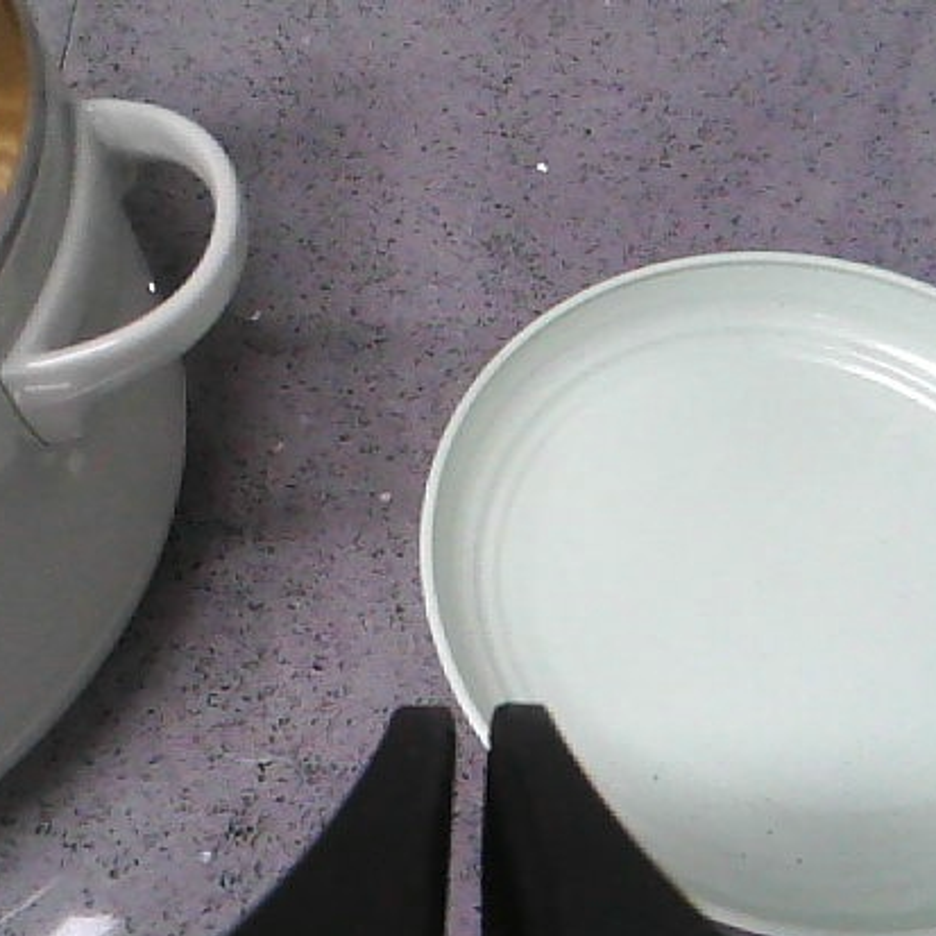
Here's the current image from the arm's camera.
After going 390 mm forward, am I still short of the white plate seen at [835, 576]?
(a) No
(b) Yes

a

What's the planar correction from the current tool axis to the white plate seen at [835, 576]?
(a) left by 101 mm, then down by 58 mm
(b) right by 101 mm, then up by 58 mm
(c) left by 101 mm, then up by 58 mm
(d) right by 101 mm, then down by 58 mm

d

